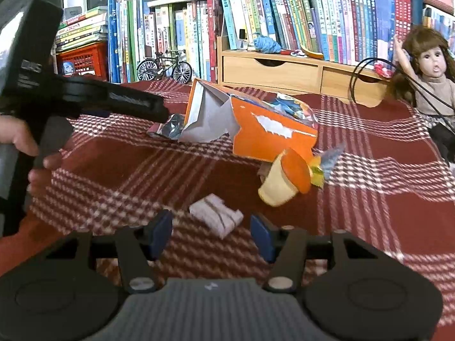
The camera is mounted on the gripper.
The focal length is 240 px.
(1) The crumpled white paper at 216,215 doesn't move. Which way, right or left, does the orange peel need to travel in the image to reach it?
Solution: left
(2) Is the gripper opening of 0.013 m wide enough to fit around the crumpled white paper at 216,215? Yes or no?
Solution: no
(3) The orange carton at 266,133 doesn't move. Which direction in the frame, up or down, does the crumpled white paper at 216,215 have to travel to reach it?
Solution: up
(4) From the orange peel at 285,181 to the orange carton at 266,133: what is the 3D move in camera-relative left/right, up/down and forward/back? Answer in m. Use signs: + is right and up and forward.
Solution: -0.018, +0.045, +0.004
